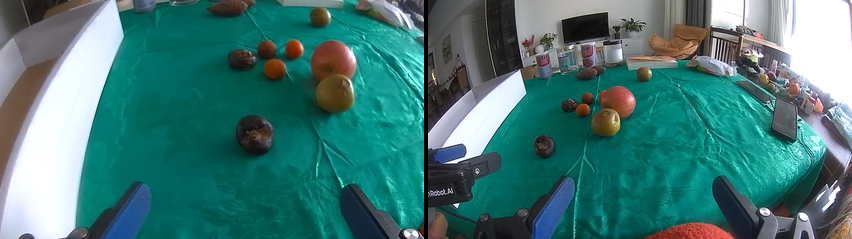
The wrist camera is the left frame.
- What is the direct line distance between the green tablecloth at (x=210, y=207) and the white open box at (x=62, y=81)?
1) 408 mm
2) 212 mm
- 2
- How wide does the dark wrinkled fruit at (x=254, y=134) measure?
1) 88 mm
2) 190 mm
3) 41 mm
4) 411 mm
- 3
